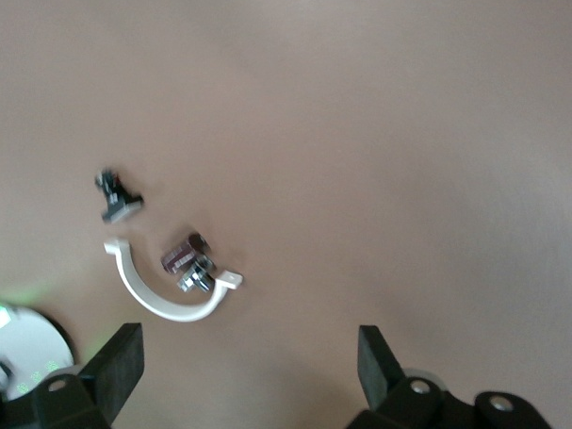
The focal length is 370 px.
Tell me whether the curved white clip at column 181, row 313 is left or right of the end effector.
left
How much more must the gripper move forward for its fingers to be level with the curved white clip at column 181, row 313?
13.5 in
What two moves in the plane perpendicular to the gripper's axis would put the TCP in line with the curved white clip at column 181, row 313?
left by 4.8 in, then down by 4.7 in
